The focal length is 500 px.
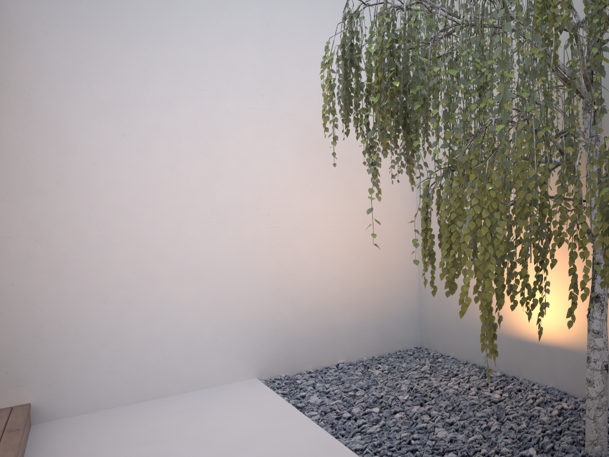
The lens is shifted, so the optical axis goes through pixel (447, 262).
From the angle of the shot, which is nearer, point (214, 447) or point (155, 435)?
point (214, 447)

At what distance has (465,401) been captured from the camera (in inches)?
126

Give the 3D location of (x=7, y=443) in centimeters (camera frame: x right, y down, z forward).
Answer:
(-209, 87, 240)

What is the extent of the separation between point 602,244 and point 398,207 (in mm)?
3175

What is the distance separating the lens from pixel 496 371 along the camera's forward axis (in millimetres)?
3803

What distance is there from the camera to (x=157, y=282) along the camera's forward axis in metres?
3.35

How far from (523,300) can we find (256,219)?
275cm

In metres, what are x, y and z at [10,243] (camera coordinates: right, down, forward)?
(-2.52, -0.11, 2.89)

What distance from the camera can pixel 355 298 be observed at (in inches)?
166

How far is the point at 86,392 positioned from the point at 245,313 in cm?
104

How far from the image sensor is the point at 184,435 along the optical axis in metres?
2.75

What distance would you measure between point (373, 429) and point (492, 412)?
2.36ft

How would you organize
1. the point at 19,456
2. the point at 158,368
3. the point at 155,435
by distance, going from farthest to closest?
the point at 158,368, the point at 155,435, the point at 19,456

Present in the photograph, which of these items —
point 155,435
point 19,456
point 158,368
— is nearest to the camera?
point 19,456

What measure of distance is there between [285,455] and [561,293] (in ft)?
6.14

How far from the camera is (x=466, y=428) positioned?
2735 mm

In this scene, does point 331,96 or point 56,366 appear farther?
point 56,366

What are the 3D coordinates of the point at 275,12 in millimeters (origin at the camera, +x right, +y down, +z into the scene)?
(-1301, -1858, 3717)

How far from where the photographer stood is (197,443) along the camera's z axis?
8.67 feet

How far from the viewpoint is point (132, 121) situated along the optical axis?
10.6ft

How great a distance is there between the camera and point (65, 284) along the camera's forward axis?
10.0ft

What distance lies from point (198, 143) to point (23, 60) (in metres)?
0.99

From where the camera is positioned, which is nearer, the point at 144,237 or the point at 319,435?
the point at 319,435
